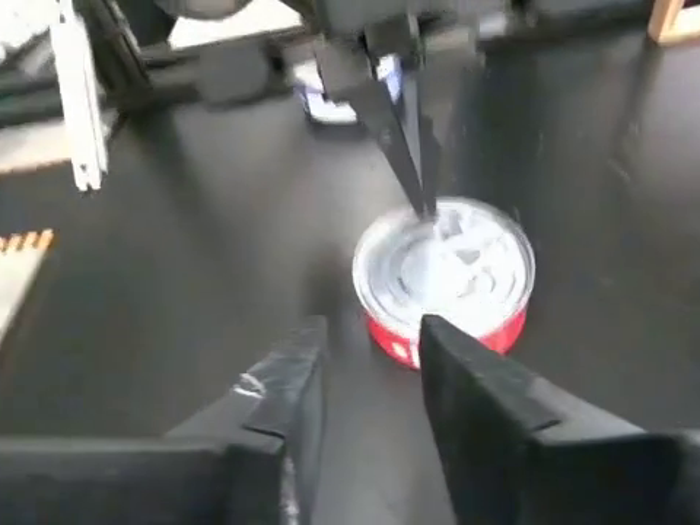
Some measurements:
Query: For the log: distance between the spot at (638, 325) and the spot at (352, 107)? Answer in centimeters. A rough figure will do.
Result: 17 cm.
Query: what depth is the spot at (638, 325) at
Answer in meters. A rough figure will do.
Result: 0.23 m.
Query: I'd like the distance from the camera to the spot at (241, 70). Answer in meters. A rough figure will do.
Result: 0.21 m.
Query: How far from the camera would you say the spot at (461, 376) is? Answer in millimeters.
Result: 80 mm.
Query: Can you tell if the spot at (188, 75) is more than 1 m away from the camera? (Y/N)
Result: N.
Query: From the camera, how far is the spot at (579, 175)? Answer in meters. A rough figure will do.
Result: 0.30 m.
